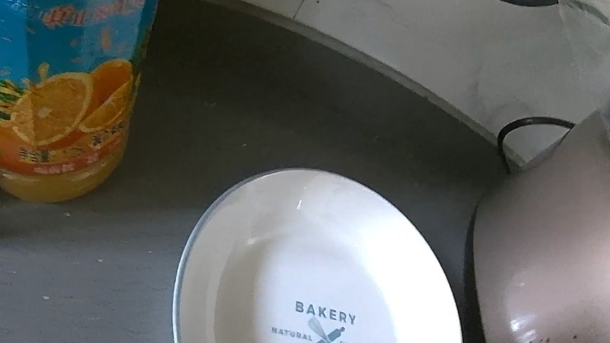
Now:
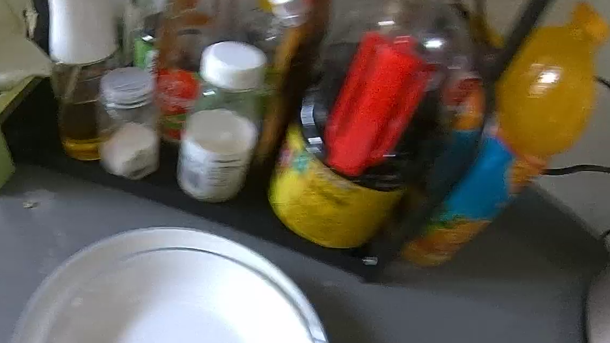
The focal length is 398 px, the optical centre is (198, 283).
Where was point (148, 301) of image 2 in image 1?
out of view
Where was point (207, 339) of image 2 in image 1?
out of view
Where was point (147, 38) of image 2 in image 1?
out of view
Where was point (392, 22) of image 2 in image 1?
out of view
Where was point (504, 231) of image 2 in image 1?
[281, 124]
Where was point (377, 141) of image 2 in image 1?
out of view
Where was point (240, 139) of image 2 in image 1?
out of view
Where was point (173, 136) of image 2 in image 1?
out of view
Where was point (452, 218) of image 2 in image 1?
out of view
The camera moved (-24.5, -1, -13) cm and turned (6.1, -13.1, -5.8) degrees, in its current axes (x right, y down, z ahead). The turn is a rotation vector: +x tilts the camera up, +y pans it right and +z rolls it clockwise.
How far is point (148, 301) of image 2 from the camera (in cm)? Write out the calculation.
In image 1: out of view, so can't triangulate
Depth by eye ≈ 29.2 cm
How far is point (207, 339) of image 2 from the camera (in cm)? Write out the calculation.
In image 1: out of view, so can't triangulate
Depth by eye ≈ 28.7 cm
